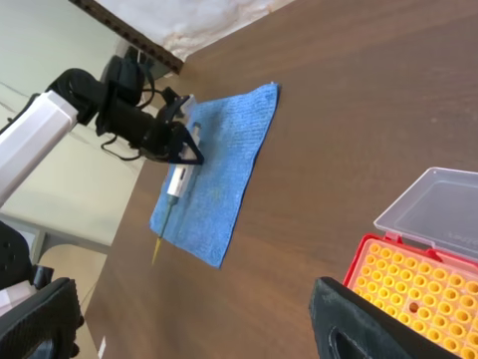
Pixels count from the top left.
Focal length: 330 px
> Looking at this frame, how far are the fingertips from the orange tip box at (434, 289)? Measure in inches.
I estimate 7.7 inches.
